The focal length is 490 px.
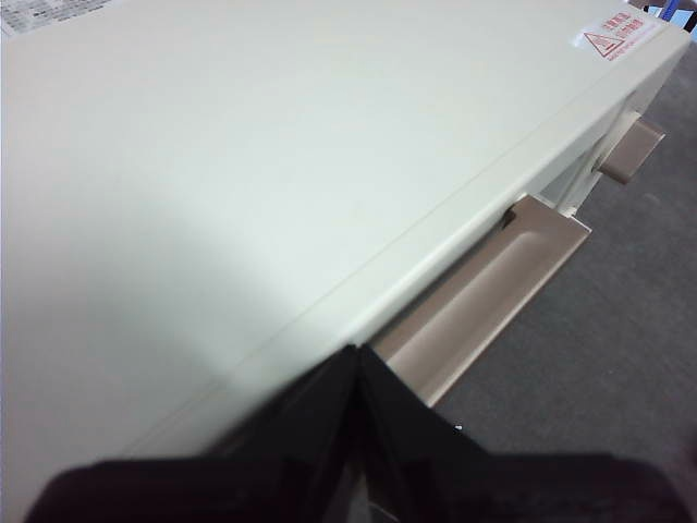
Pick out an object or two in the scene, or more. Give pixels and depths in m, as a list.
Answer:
- handle (478,304): 0.155 m
- point (357,350): 0.126 m

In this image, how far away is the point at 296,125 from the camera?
17.2cm

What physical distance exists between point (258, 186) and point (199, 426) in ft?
0.244

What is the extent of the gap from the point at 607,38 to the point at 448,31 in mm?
75

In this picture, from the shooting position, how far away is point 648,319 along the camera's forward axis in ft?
1.280

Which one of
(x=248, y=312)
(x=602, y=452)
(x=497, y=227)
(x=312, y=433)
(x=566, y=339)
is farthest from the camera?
(x=566, y=339)

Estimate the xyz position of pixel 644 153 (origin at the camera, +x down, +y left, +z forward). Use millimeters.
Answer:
(-57, -151, 262)

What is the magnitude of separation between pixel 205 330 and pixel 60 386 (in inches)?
1.35

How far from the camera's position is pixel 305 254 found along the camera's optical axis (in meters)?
0.142

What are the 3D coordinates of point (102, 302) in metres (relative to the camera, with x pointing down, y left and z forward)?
(0.010, 0.066, 0.129)

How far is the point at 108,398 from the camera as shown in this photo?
0.378 ft

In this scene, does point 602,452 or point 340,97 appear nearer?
point 340,97

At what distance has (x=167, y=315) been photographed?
0.128 meters

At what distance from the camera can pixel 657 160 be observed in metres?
0.507

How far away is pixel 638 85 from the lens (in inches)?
8.36

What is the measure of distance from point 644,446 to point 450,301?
10.37 inches

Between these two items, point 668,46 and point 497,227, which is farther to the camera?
point 668,46

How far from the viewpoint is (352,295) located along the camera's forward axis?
13.5 centimetres
